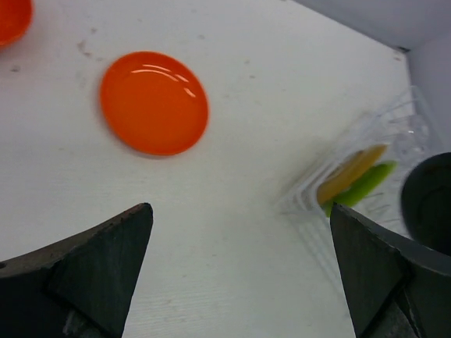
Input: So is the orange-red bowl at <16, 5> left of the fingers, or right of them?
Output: left
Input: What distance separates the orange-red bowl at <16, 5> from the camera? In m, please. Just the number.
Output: 0.328
